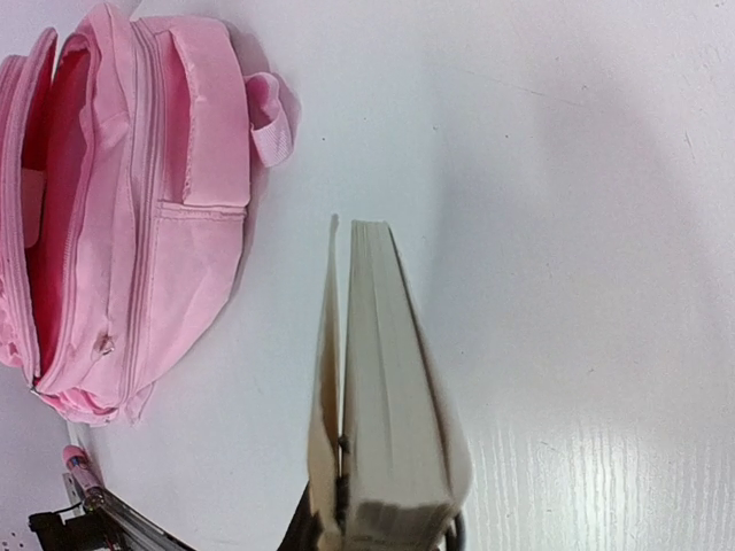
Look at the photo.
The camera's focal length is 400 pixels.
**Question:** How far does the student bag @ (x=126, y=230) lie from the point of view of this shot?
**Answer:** 19.0 centimetres.

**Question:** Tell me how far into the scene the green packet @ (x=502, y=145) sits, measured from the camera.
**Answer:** No green packet visible.

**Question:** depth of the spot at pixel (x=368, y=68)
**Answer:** 19.1 centimetres.

